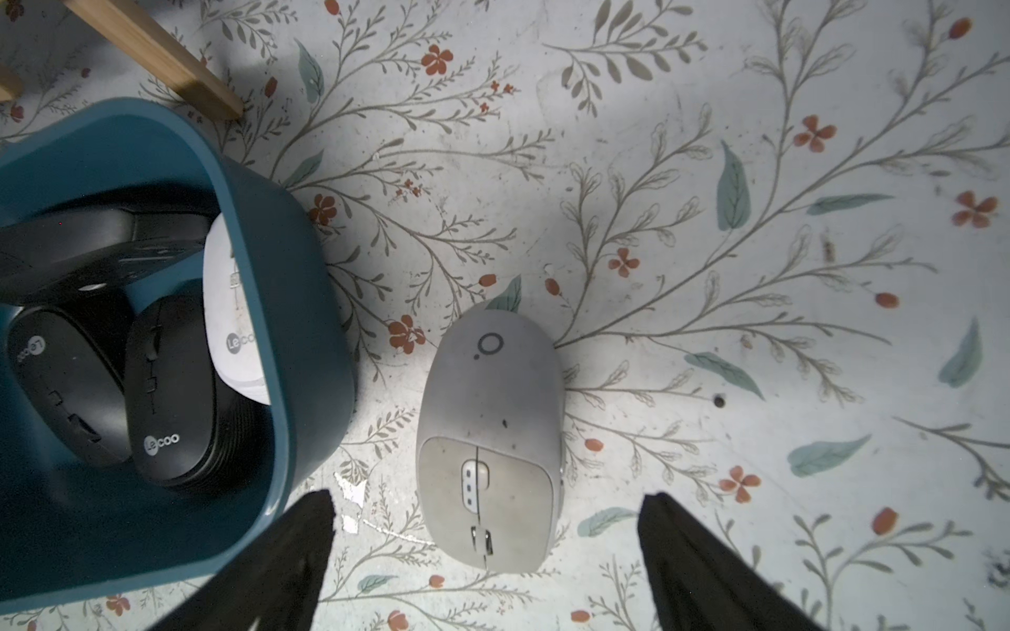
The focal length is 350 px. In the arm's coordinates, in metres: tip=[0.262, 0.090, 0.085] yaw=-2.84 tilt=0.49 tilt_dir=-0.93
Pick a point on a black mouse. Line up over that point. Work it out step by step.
Black mouse: pixel (198, 430)
Spot straight below the gripper: (511, 454)
Error right in the picture: about -0.151 m
Error up in the picture: about -0.003 m
Picture right, in the arm's axes = (cos(yaw), sin(yaw)) = (cos(-2.84), sin(-2.84)) = (-0.955, -0.297)
Picture up, in the arm's axes = (-sin(yaw), cos(yaw)) = (0.297, -0.955)
Move = error right * picture right + error up * picture up = -0.151 * (-0.955, -0.297) + (-0.003) * (0.297, -0.955) = (0.143, 0.048) m
Target = tip + move = (0.262, 0.090) + (0.143, 0.048) = (0.405, 0.138) m
Distance to move = sqrt(0.143^2 + 0.048^2) = 0.151 m
Lined up to begin with (within 0.02 m)? 0.151 >= 0.02, so no
